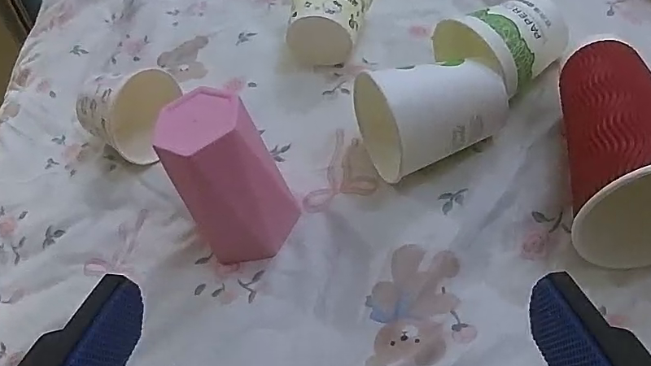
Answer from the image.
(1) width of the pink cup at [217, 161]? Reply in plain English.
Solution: The breadth of the pink cup at [217, 161] is about 0.055 metres.
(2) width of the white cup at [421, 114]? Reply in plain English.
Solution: The breadth of the white cup at [421, 114] is about 0.057 metres.
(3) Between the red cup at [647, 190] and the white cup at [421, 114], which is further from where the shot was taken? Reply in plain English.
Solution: In this photo, of the white cup at [421, 114] and the red cup at [647, 190], the more distant one is the white cup.
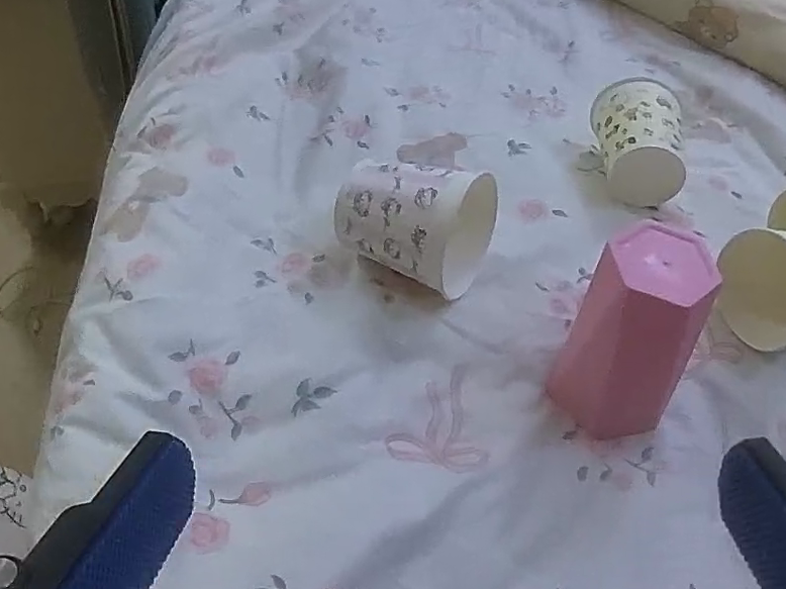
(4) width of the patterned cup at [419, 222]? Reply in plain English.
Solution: The breadth of the patterned cup at [419, 222] is about 0.057 metres.
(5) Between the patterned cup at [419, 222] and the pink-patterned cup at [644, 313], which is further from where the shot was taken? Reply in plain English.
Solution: In this photo, of the pink-patterned cup at [644, 313] and the patterned cup at [419, 222], the more distant one is the patterned cup.
